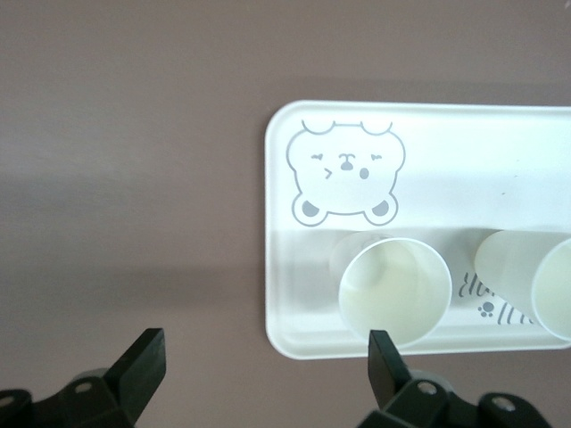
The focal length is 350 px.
If the end effector should aim straight at the cup located at [524, 267], what in-plane move is needed? Right 18.1 centimeters; up 1.9 centimeters.
Report the distance the tray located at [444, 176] lies ahead of the fingertips along the gripper's heading. 14.8 centimeters.
For a straight-on approach to the tray, what lateral and vertical repositioning does the gripper need first? Right 14.8 centimeters; up 8.7 centimeters.
How far is it, along the gripper's heading, from the fingertips to the cup located at [524, 267]? 8.7 centimeters.
